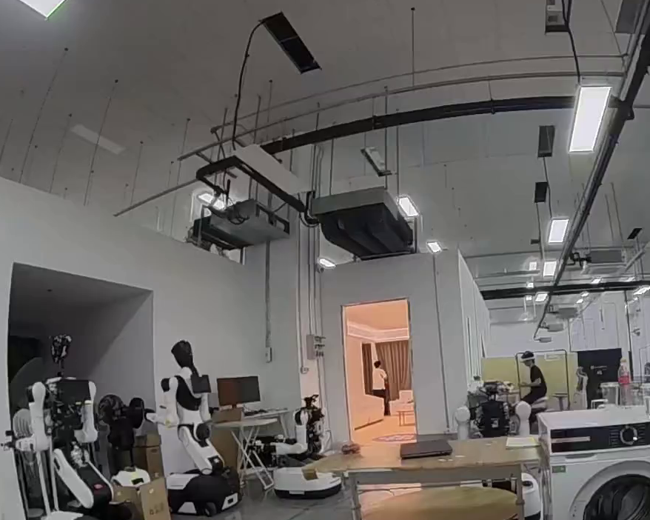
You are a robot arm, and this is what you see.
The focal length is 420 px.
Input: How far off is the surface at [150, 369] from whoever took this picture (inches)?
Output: The surface at [150, 369] sits about 189 inches away.
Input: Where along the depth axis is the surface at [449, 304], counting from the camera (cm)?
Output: It's about 629 centimetres away.
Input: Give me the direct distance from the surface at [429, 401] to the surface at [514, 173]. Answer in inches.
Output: Roughly 192 inches in a straight line.
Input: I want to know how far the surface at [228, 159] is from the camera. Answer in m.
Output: Somewhere near 4.83 metres.
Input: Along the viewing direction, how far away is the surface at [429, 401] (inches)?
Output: Approximately 236 inches.
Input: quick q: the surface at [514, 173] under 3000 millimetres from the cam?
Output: no
